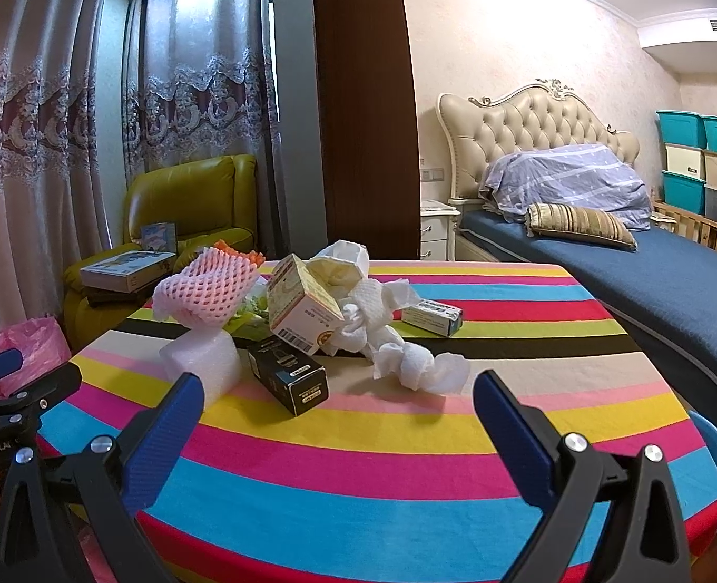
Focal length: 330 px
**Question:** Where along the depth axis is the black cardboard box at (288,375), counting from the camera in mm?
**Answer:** about 276 millimeters

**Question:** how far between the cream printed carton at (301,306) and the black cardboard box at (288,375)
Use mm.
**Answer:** about 62 millimeters

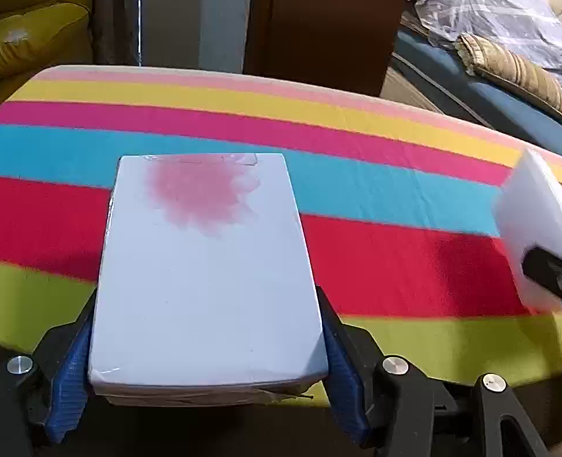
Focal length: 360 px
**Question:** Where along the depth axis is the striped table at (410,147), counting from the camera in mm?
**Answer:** about 292 millimeters

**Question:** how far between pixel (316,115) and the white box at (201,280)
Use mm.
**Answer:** about 231 millimeters

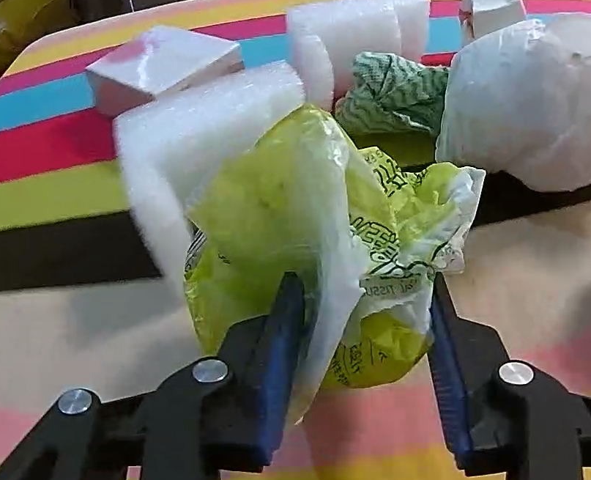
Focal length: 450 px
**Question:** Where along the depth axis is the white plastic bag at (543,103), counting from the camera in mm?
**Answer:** about 150 millimeters

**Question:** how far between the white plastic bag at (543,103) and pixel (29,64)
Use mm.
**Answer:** about 442 millimeters

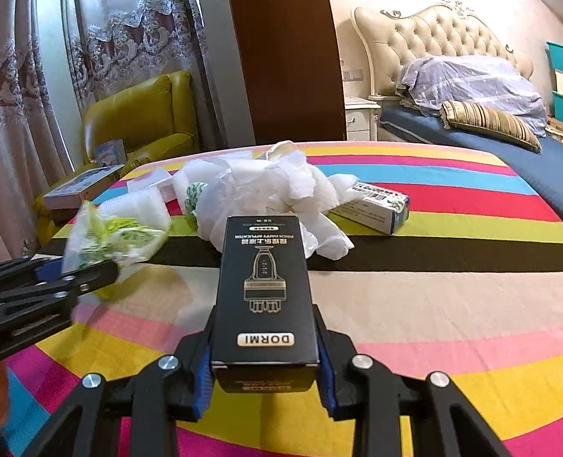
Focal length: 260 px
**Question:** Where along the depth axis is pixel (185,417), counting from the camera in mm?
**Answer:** about 57 millimeters

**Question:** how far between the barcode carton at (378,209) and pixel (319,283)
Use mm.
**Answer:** about 84 millimeters

